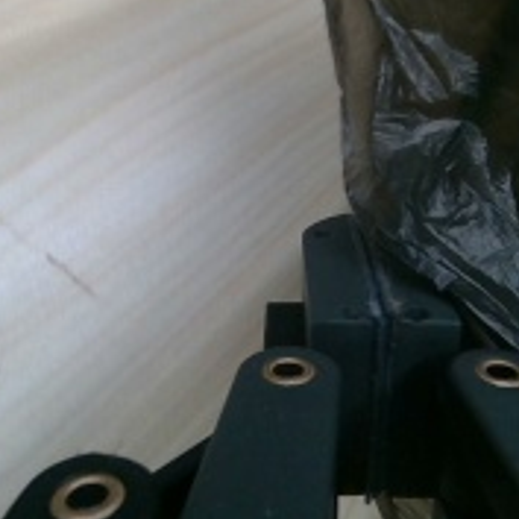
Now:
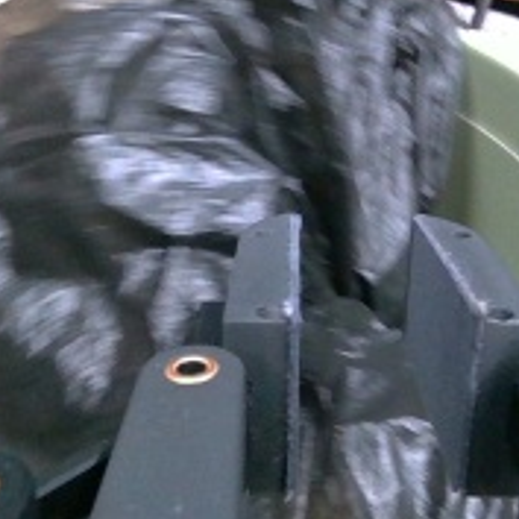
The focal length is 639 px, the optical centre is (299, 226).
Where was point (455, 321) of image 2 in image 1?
on the gripper
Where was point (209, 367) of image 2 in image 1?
on the gripper
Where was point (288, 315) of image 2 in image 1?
moved
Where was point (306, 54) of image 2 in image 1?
moved
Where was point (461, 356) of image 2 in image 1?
on the gripper
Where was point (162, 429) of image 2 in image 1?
on the gripper
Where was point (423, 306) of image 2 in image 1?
moved
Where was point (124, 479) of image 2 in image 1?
on the gripper
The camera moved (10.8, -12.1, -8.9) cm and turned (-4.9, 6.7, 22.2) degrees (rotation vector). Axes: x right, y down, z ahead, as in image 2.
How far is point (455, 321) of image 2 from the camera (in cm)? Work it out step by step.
In image 1: it moves with the camera, so can't triangulate
Depth by eye ~ 8.4 cm
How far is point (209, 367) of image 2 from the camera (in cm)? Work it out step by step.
In image 1: it moves with the camera, so can't triangulate
Depth by eye ~ 7.0 cm
